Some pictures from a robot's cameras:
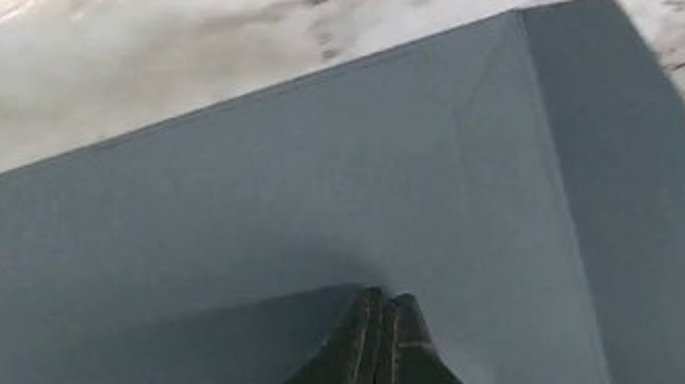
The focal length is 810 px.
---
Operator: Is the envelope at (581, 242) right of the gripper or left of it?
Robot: right
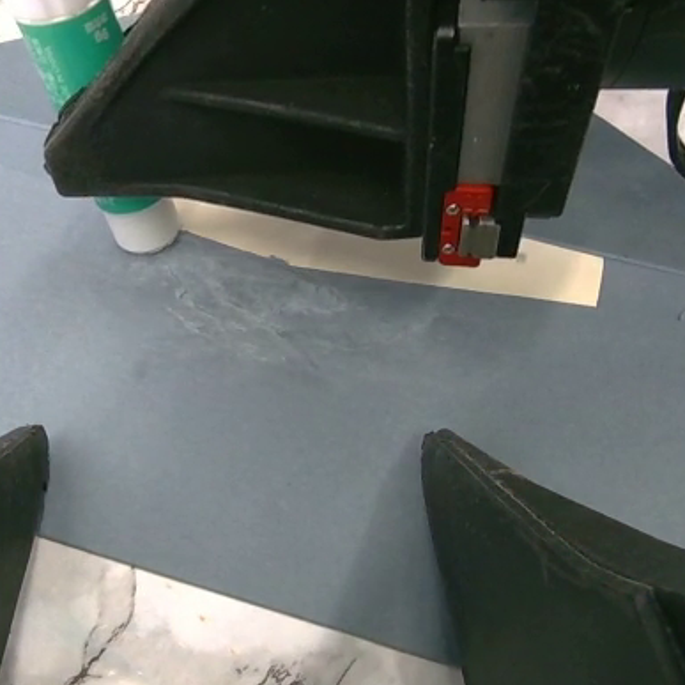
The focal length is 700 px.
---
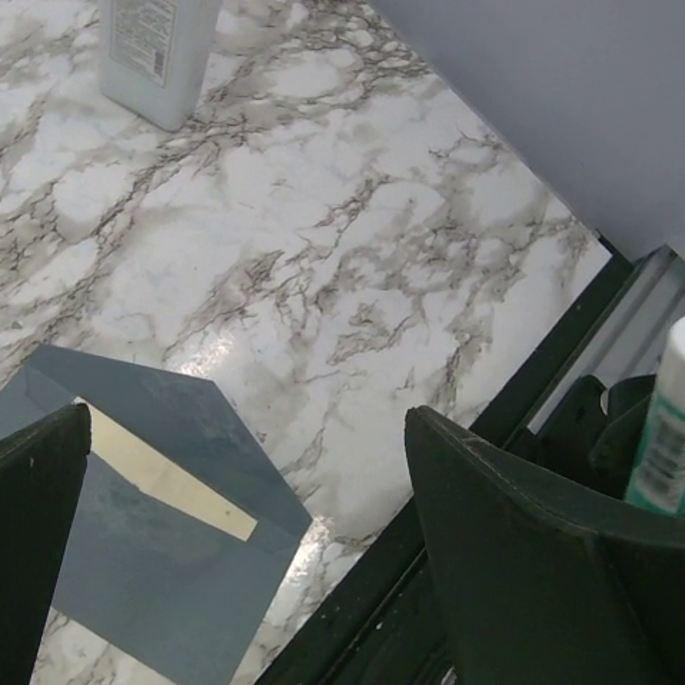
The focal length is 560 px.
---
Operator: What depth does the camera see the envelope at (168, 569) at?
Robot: 0.35 m
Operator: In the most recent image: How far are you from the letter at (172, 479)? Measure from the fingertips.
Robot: 0.23 m
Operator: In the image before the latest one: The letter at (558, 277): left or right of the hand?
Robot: right
